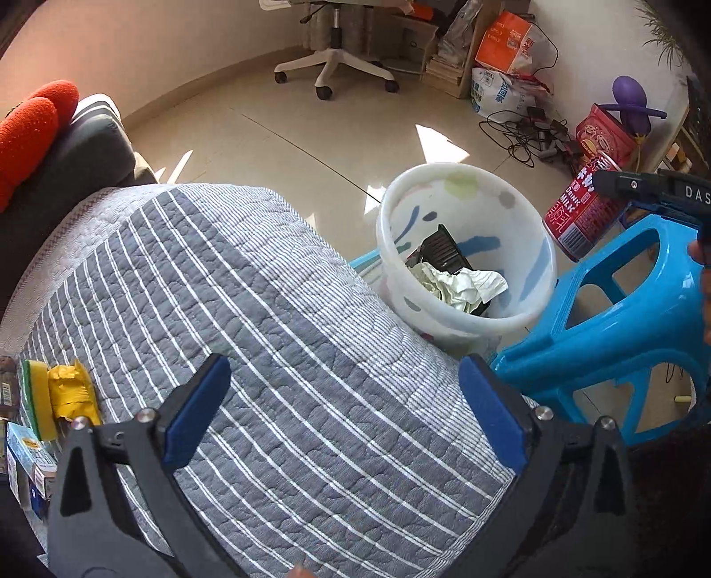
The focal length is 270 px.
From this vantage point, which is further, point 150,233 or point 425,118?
point 425,118

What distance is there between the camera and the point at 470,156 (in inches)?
31.10

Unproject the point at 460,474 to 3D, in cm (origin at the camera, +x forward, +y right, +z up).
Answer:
(16.9, 9.5, -15.7)

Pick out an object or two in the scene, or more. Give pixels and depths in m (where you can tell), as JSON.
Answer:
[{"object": "striped grey quilt", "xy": [267, 311], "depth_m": 0.229}, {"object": "yellow-green sponge", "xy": [40, 396]}, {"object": "black tray", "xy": [440, 249]}, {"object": "blue plastic stool", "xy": [622, 320]}, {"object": "bin", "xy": [525, 222], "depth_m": 0.243}, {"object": "can", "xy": [578, 214]}]

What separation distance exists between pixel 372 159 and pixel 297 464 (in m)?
0.80

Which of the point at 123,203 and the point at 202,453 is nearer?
the point at 202,453

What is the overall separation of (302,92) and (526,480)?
1.35 meters

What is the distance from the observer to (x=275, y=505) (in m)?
0.16

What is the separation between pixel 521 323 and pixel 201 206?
1.145 ft

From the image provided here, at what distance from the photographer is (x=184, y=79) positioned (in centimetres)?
97.8

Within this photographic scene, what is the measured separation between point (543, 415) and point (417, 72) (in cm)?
160.9

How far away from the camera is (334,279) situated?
246 millimetres

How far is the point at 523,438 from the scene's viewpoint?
57 mm

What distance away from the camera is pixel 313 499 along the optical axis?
6.37 inches

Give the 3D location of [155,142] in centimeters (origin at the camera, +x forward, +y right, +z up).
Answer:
(92.3, -87.2, 65.0)

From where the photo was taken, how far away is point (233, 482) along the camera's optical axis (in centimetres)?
16.3

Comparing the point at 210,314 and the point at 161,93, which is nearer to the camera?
the point at 210,314

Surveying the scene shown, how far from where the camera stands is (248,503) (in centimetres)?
15.5
